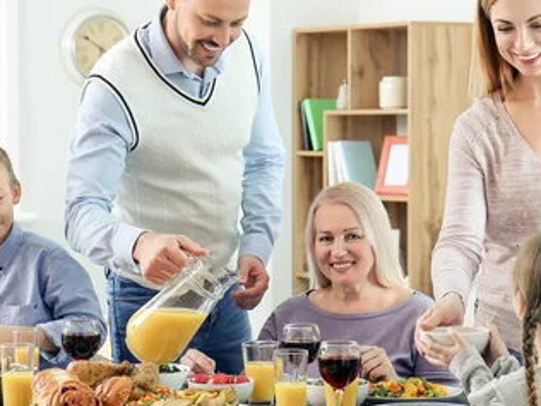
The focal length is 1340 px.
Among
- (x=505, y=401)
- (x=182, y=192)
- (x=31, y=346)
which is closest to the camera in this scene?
(x=505, y=401)

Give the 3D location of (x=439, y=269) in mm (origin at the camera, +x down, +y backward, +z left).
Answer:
(132, -2654, -335)

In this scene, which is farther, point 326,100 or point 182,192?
point 326,100

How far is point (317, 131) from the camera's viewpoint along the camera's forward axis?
6252mm

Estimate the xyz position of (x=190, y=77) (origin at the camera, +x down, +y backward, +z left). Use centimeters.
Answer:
(-27, -293, 17)

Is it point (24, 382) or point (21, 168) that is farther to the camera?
point (21, 168)

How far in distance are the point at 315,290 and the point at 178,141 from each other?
538 millimetres

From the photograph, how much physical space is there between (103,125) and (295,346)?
0.71 m

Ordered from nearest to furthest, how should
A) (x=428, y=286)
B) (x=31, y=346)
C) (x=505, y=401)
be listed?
(x=505, y=401) < (x=31, y=346) < (x=428, y=286)

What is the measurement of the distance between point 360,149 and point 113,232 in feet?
11.4

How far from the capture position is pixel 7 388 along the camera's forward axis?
2.34 m

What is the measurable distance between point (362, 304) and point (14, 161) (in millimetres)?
3596

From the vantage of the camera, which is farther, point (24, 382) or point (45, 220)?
point (45, 220)

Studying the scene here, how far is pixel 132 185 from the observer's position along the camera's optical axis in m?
2.98

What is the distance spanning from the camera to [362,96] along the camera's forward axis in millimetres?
6101

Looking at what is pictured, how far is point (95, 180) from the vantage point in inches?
110

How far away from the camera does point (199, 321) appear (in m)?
2.33

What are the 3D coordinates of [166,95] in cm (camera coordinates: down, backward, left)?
(-23, -290, 22)

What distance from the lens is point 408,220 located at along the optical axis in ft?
18.9

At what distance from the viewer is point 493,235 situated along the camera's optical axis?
107 inches

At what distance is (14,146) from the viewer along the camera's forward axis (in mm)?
6389

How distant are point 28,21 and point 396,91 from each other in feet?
6.04

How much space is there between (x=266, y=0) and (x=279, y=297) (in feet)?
4.58
